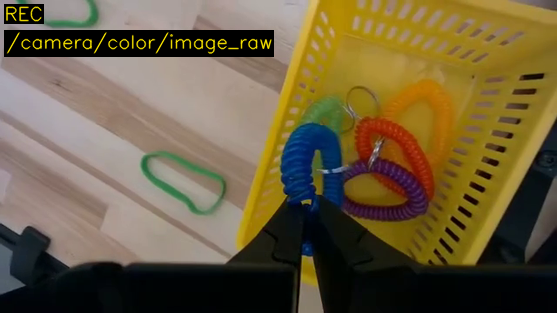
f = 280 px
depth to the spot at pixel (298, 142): 107 mm
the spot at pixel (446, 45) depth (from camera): 151 mm
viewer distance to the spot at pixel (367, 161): 172 mm
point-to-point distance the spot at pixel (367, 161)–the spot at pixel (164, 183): 159 mm
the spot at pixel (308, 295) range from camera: 222 mm
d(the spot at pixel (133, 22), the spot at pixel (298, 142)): 182 mm
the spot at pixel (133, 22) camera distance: 210 mm
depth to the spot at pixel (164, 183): 228 mm
